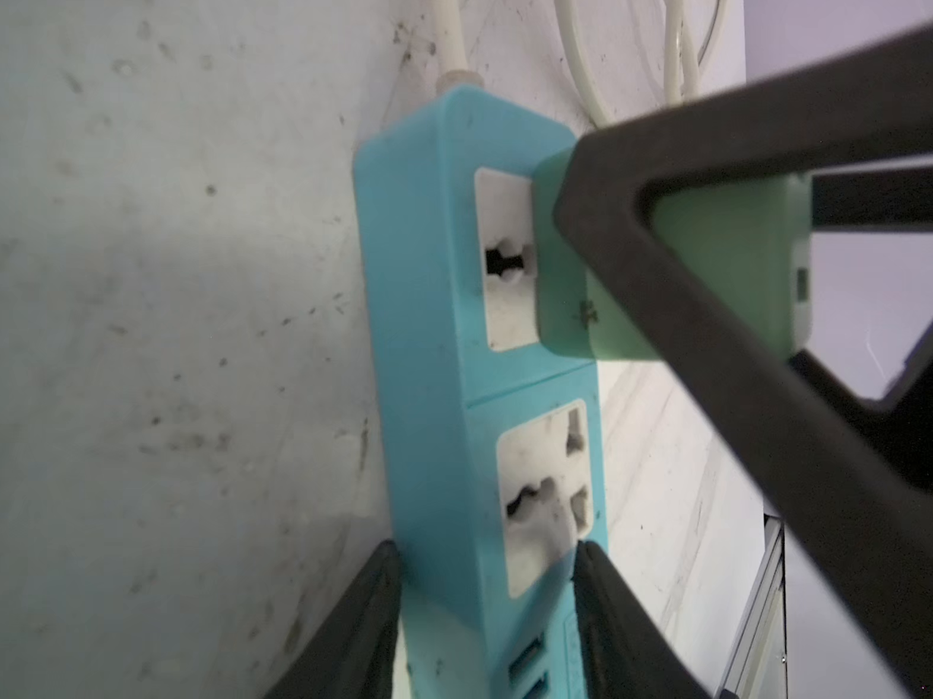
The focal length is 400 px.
- Forward distance along the approach axis, fingertips to the mint-green plug at (565,308)?
- 0.016 m
- up or down, end-effector frame, gripper line to the mint-green plug at (565,308), how far
- 0.055 m up
- Could you work out how far sideways the hand needs to shift to line up with the mint-green plug at (565,308)?
- 0.016 m right
